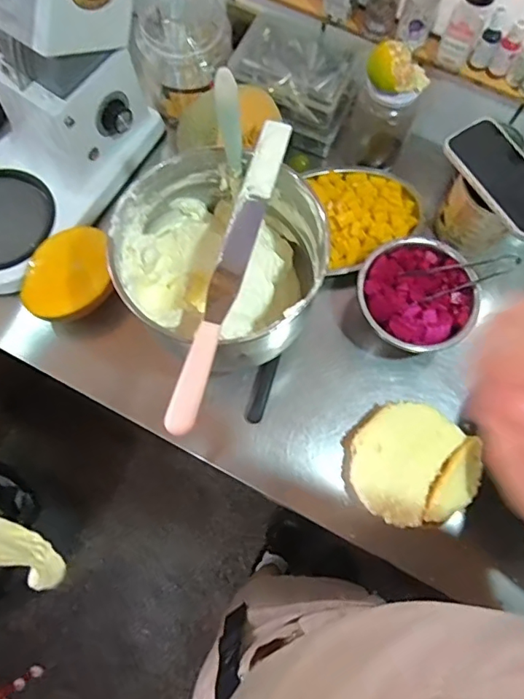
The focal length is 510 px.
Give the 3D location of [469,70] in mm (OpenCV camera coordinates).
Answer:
(280, -376, 686)

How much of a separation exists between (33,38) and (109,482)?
1.126m

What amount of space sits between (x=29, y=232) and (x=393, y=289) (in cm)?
59.0

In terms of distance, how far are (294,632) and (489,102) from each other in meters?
0.726

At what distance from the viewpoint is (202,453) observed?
2.193ft

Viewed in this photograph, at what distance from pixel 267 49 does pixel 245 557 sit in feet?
3.817

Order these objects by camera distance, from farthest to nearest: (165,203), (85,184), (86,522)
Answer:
(86,522) > (85,184) > (165,203)

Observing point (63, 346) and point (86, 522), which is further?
point (86, 522)

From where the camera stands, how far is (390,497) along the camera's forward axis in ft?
2.059

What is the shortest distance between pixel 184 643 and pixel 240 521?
0.323m

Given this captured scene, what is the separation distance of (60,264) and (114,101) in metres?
0.242

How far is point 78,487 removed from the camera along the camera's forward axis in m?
1.389

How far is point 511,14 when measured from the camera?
0.618m

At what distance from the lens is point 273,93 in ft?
2.383

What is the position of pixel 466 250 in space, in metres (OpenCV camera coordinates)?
(0.294, -0.142, 0.735)

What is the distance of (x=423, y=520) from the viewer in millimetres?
620

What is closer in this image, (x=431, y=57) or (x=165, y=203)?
(x=165, y=203)

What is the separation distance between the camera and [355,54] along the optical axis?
747 mm

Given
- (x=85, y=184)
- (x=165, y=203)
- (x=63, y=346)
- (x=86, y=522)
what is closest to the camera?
(x=165, y=203)

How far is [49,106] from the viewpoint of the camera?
642mm

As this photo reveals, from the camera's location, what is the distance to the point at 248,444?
2.223 ft

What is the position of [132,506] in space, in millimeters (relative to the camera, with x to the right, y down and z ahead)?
(-357, 433, 1407)

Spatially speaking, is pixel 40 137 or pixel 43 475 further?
pixel 43 475
